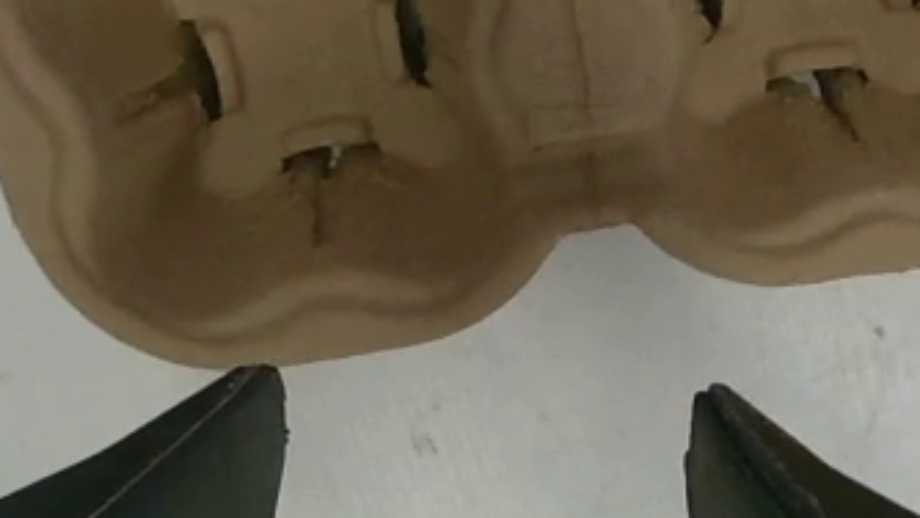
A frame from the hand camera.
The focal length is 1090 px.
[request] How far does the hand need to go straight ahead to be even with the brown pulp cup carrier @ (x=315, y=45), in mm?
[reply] 96
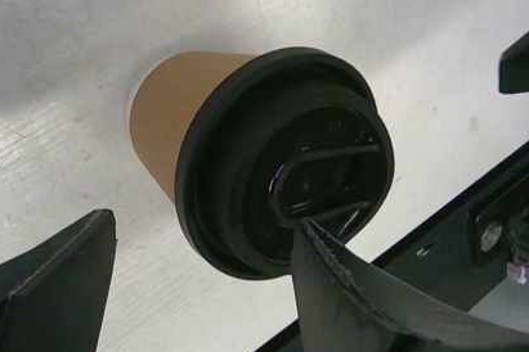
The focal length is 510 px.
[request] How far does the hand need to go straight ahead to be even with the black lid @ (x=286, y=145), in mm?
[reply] 29
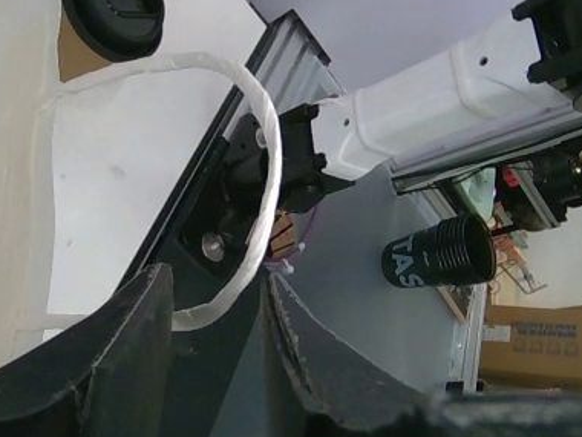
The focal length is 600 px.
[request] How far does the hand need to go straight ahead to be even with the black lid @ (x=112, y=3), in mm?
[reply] 330
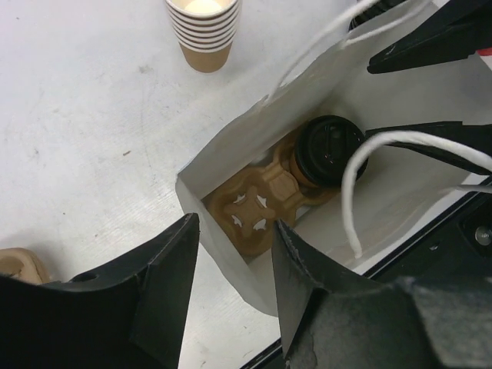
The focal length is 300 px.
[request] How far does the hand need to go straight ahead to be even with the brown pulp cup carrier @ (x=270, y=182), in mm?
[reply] 186
